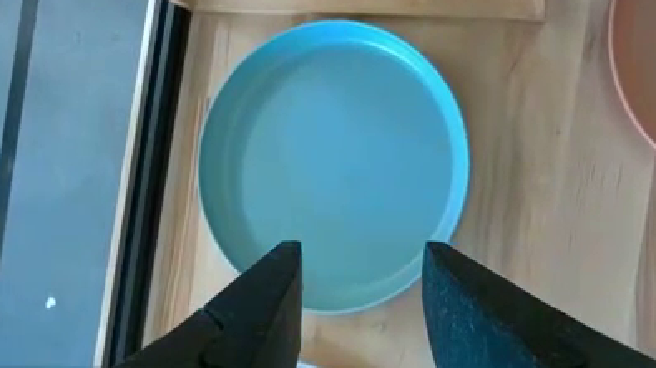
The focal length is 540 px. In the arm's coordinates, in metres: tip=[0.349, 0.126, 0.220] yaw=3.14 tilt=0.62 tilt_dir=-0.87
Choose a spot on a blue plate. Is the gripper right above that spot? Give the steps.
Blue plate: pixel (334, 161)
Spot straight below the gripper: (505, 244)
Offset right in the image ~ -0.106 m
Offset up in the image ~ 0.055 m
Image right, in the arm's axes = (cos(yaw), sin(yaw)) = (cos(3.14), sin(3.14)) = (-1.000, 0.002)
Image up, in the arm's axes = (-sin(yaw), cos(yaw)) = (-0.002, -1.000)
Move = offset right * image right + offset up * image up = -0.106 * (-1.000, 0.002) + 0.055 * (-0.002, -1.000) = (0.106, -0.055) m
Target = tip + move = (0.349, 0.126) + (0.106, -0.055) = (0.455, 0.071) m
Length of the move = sqrt(0.106**2 + (-0.055)**2) = 0.119 m
Lined up (within 0.02 m)? 0.119 >= 0.02, so no
